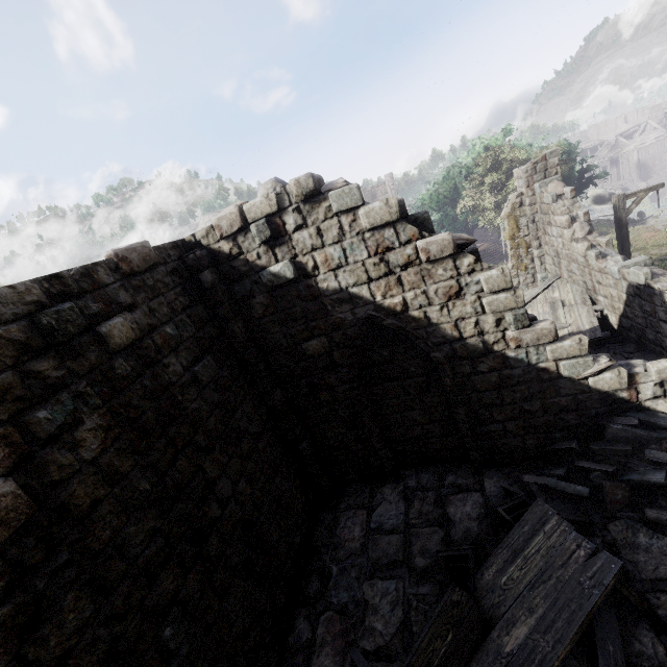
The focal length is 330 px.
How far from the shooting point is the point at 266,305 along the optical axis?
22.3ft

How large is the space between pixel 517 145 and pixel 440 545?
46.7m

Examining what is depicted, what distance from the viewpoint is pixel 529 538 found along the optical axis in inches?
205

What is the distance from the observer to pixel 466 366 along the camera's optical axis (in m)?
6.64

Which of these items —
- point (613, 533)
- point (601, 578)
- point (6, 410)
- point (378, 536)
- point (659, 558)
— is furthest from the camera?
point (378, 536)

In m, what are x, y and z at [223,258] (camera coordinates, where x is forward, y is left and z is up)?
(6.57, 2.17, 1.47)

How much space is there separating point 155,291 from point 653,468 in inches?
344

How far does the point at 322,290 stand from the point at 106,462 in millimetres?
4267

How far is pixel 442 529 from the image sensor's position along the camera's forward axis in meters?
6.57

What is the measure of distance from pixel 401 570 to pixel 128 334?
6.19m

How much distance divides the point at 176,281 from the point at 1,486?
12.3 ft

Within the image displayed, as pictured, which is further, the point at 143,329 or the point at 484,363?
the point at 484,363

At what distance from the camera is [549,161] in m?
12.9

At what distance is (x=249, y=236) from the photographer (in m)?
6.33

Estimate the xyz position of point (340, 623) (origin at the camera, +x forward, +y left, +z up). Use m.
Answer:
(5.79, -0.12, -5.04)

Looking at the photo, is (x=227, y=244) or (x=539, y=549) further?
(x=227, y=244)

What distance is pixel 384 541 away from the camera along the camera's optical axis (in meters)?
6.80

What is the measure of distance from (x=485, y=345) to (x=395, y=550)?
4384mm

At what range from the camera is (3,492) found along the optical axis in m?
2.84

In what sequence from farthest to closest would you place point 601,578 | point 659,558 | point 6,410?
1. point 659,558
2. point 601,578
3. point 6,410

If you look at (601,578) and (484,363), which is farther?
(484,363)

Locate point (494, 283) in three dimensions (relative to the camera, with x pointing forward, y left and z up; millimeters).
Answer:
(5918, -2857, 878)

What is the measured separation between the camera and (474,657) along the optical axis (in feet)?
15.0
